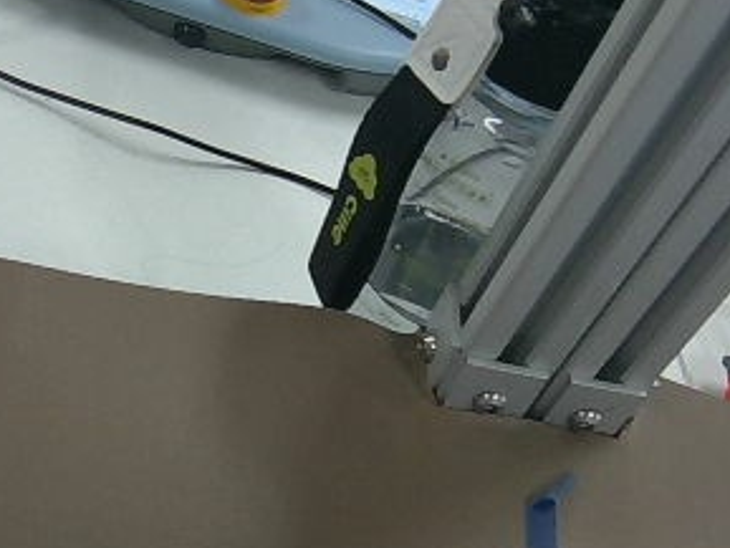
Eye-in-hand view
the spot at (309, 362) depth from viewpoint: 36 centimetres
lens-to-spot at (617, 498) distance: 36 centimetres
farther from viewpoint the spot at (233, 218) vs the spot at (539, 213): The spot at (233, 218)
estimated depth of the spot at (365, 46): 62 centimetres
the spot at (723, 342) z distance from camera: 60 centimetres
camera-to-spot at (195, 180) distance: 56 centimetres
